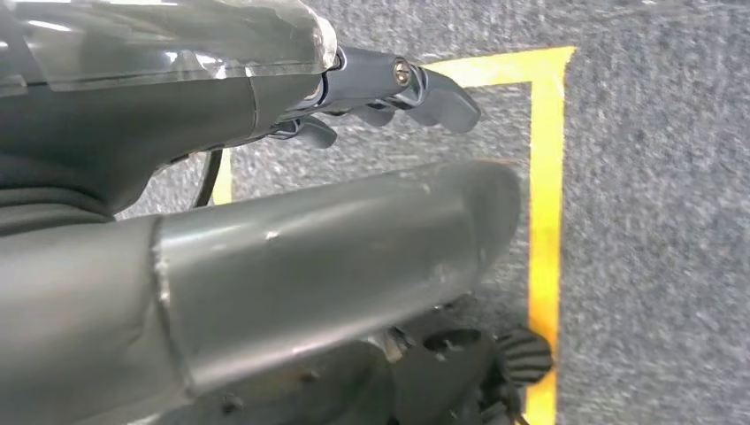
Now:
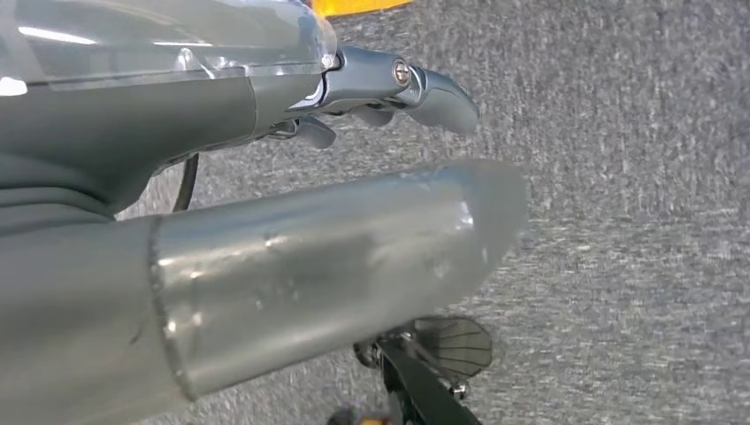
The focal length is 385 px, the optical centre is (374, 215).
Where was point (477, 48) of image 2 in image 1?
out of view
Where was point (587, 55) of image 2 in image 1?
out of view
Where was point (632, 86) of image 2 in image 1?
out of view
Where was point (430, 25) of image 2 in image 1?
out of view
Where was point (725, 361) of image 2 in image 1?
out of view
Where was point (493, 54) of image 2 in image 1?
out of view
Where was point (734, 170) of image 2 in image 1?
out of view
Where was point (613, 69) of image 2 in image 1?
out of view
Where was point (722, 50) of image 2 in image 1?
out of view
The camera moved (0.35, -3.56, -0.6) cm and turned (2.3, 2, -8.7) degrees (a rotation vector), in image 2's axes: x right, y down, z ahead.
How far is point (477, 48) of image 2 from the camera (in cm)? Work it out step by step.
Same point in image 1: out of view, so can't triangulate
Depth by eye ≈ 24.0 cm
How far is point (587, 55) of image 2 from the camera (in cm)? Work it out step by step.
Same point in image 1: out of view, so can't triangulate
Depth by eye ≈ 22.3 cm
